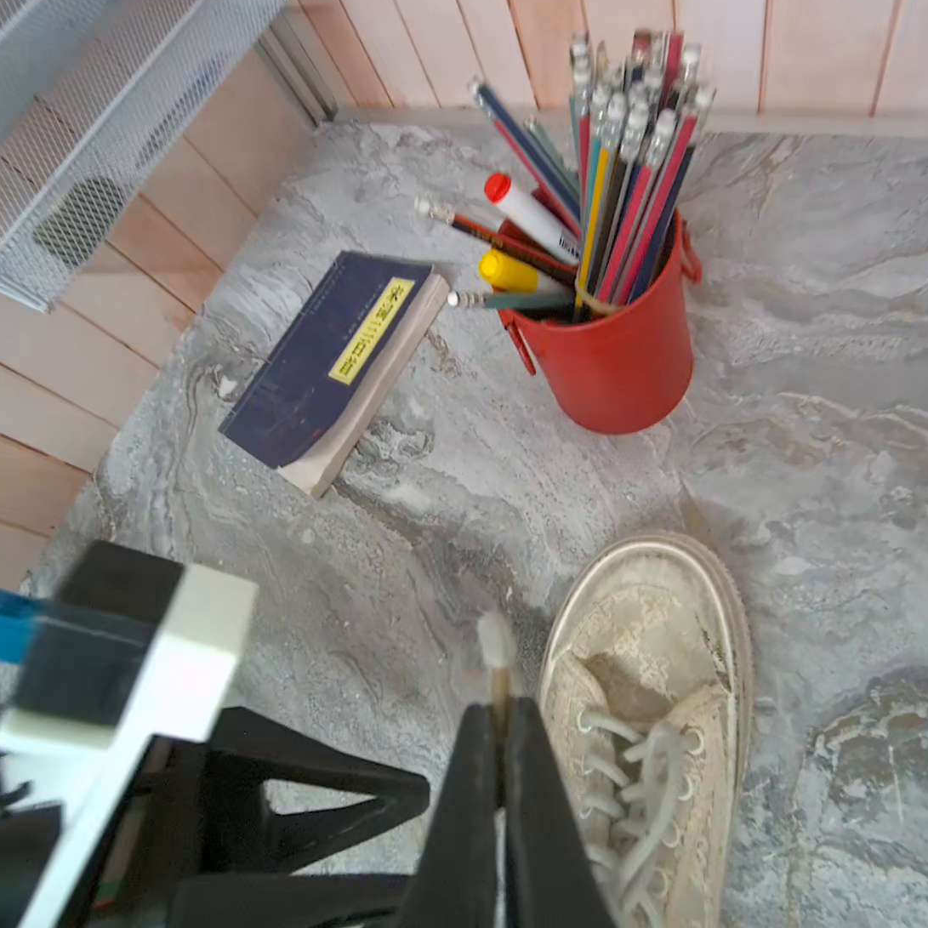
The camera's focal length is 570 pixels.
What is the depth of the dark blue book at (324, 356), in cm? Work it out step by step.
Actual size ≈ 18.8 cm
Edges: (255, 457), (393, 259)
Size in the image = √((393 − 255)² + (457 − 259)²) = 241 px
Depth = focal length × actual size / size in the image = 570 × 18.8 / 241 = 44.5 cm
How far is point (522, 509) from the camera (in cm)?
36.5
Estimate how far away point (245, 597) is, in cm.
15.5
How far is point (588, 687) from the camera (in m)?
0.26
